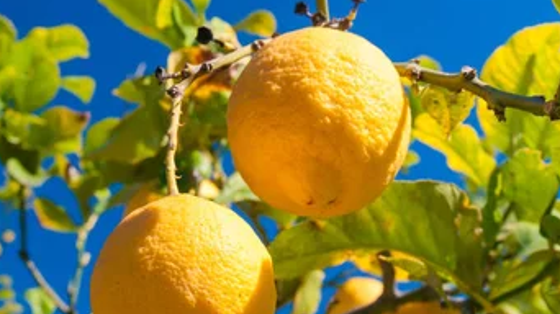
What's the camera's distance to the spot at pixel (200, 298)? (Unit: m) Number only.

0.362

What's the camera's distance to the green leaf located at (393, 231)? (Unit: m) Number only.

0.495

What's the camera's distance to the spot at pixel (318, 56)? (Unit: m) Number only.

0.363

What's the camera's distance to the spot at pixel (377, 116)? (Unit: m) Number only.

0.365

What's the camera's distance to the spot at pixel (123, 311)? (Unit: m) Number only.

0.364

